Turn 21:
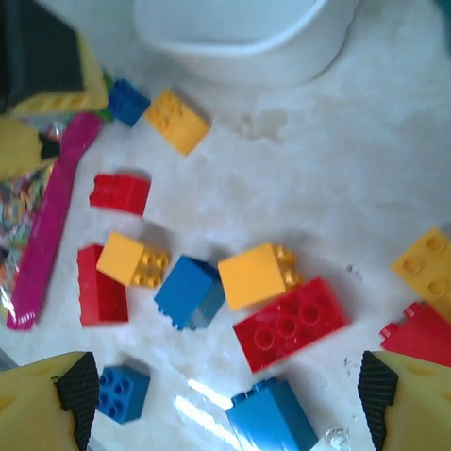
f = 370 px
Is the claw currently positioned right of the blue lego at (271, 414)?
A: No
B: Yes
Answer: A
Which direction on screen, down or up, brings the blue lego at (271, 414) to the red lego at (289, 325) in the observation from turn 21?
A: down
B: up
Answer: B
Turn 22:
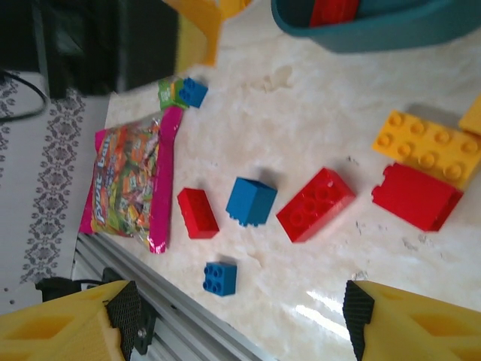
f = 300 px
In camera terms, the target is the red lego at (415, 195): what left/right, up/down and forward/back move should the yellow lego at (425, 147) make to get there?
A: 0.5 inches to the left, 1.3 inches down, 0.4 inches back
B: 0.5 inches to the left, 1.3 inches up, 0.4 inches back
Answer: A
